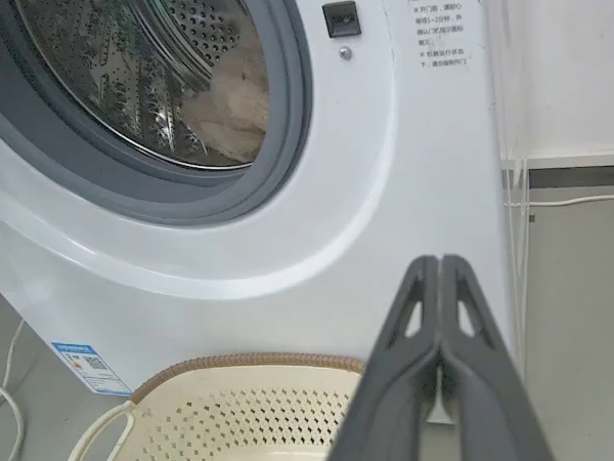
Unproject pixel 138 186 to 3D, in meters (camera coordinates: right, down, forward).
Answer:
(-0.165, -0.044, 0.556)

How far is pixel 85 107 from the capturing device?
1.969 feet

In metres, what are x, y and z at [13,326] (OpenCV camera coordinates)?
(-0.535, 0.179, 1.064)

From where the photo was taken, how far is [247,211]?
0.483 metres

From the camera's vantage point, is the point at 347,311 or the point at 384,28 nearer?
the point at 384,28

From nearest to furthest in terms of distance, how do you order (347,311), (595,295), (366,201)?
(366,201) < (347,311) < (595,295)

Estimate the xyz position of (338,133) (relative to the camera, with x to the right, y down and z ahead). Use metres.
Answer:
(0.024, -0.075, 0.396)

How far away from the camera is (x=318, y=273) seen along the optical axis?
46.9cm

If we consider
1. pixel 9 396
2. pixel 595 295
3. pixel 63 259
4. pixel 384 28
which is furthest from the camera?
pixel 9 396

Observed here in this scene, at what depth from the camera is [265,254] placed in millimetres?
508

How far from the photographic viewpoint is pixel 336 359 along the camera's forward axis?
1.764 feet

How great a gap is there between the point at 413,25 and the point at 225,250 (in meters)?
0.302

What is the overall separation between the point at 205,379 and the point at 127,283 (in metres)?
0.135

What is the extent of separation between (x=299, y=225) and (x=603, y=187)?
0.662 meters

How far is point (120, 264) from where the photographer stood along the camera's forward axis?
595 mm

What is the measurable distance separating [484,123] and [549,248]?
21.16 inches

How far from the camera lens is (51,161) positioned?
21.17 inches

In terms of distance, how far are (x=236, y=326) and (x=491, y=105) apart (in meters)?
0.368

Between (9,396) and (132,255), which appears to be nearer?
(132,255)

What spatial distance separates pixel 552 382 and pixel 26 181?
2.068 feet

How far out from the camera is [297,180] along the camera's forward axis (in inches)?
17.38

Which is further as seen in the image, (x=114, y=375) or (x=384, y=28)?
(x=114, y=375)

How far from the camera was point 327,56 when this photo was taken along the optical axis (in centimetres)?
36.2
